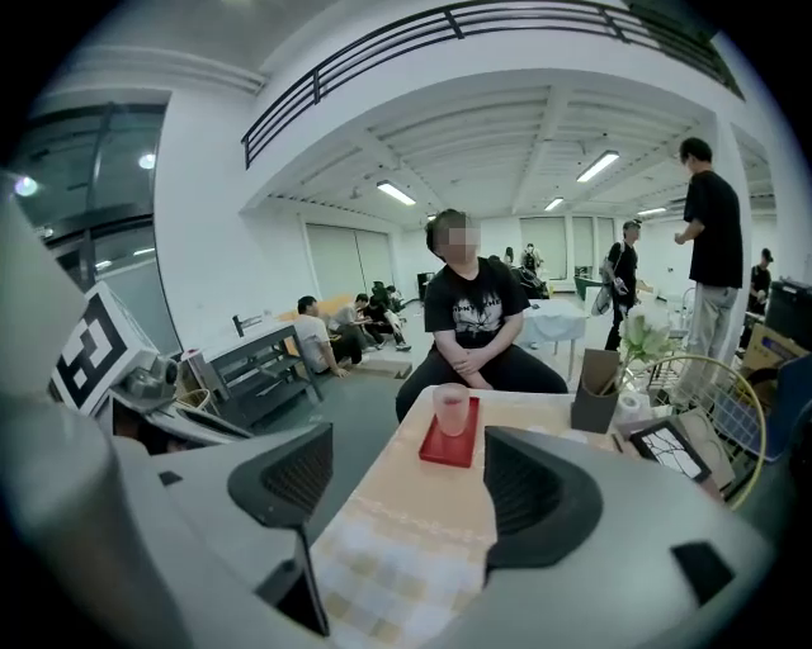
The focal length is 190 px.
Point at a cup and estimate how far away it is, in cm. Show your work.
Position in the image: (452, 399)
Endpoints: (434, 410), (467, 410)
Size in the image = 467 - 434 = 33 px
Physical size ≈ 6.7 cm
Depth = focal length × physical size / size in the image = 190 × 6.7 / 33 = 38.6 cm
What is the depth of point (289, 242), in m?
2.631
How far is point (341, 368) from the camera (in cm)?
223.9
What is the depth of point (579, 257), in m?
4.167
